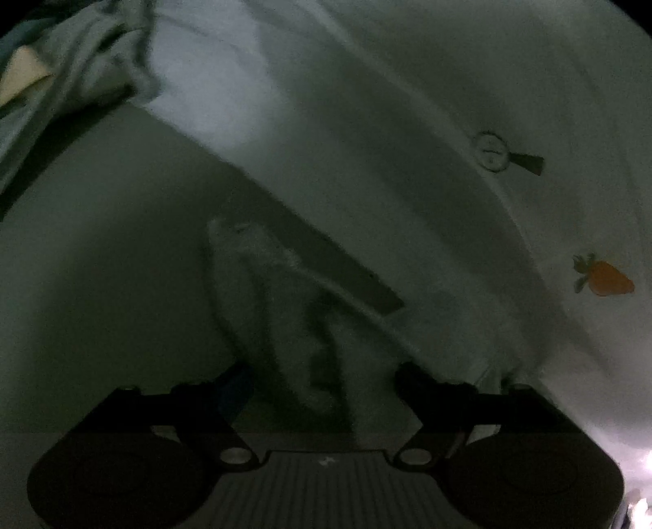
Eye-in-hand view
### What's the distance from my viewpoint to the spot at [387, 117]?
18.0 cm

### How do the spot at [249, 221] and the spot at [357, 495] compare, which is closer to the camera?
The spot at [357, 495]

### Compared to the spot at [378, 49], how much farther from the lens is the spot at [372, 219]?
8.8 cm

### How far from the spot at [390, 54] is the spot at [357, 495]?
22.2 cm

### whether the spot at [390, 54] is farther from the viewer than the spot at [76, 382]
Yes or no?
Yes

